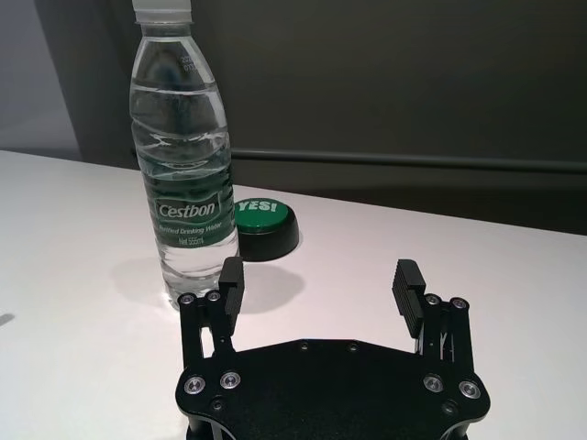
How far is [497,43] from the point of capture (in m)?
0.665

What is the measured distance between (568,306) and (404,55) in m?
0.569

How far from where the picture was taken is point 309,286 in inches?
12.94

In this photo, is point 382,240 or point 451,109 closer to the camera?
point 382,240

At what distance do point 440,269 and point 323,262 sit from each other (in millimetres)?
113

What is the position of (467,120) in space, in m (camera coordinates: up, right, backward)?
(0.214, 0.356, -0.744)

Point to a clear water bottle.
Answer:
(184,165)

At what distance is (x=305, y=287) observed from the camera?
32.7cm

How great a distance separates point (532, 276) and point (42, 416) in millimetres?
404

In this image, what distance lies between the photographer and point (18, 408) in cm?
22.8

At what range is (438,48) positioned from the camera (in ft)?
2.256

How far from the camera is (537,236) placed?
1.295 ft

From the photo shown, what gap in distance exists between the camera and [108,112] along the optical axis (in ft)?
2.210

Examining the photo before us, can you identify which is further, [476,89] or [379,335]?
[476,89]

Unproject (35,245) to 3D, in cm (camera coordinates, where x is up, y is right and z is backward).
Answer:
(-2.3, -28.3, -38.9)

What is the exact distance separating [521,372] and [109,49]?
773mm

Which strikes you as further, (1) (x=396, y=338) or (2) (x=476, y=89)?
(2) (x=476, y=89)

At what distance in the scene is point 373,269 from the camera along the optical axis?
0.349 metres
